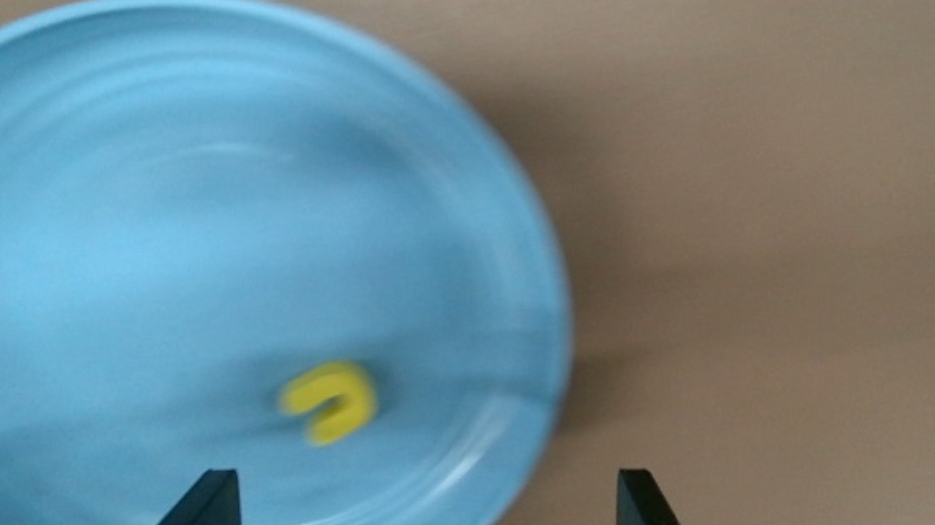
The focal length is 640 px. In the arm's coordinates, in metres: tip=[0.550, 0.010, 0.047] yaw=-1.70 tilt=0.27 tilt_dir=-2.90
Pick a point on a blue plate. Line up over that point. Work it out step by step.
Blue plate: at (207, 197)
Spot straight below the gripper: (424, 385)
Error right in the picture ≈ -0.060 m
Error up in the picture ≈ 0.065 m
Picture right, in the arm's axes = (cos(yaw), sin(yaw)) = (cos(-1.70), sin(-1.70)) = (-0.129, -0.992)
Picture up, in the arm's axes = (-sin(yaw), cos(yaw)) = (0.992, -0.129)
Move = error right × picture right + error up × picture up = -0.060 × (-0.129, -0.992) + 0.065 × (0.992, -0.129) = (0.072, 0.051) m
New position = tip + move = (0.550, 0.010) + (0.072, 0.051) = (0.622, 0.061) m
Distance to move = √(0.072² + 0.051²) = 0.088 m
Lined up before the move (within 0.02 m)? 0.088 ≥ 0.02, so no
